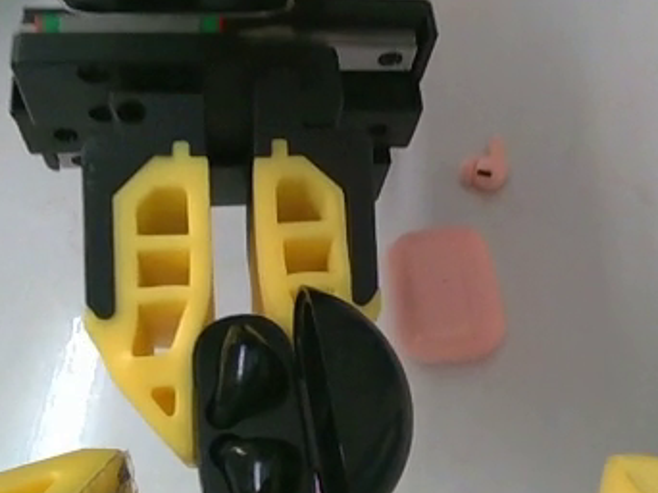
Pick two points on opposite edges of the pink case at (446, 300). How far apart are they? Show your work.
Physical size ≈ 5.8 cm
Opposite edges: (436, 229), (455, 362)
Size in the image = sqrt((455 - 436)^2 + (362 - 229)^2) = 134 px
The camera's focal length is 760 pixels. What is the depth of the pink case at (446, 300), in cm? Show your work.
Depth = focal length * physical size / size in the image = 760 * 5.8 / 134 = 32.9 cm
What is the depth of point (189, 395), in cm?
15.3
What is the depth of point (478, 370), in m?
0.312
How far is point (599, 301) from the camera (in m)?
0.326
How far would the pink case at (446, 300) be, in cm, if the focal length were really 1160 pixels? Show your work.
Depth = focal length * physical size / size in the image = 1160 * 5.8 / 134 = 50.2 cm
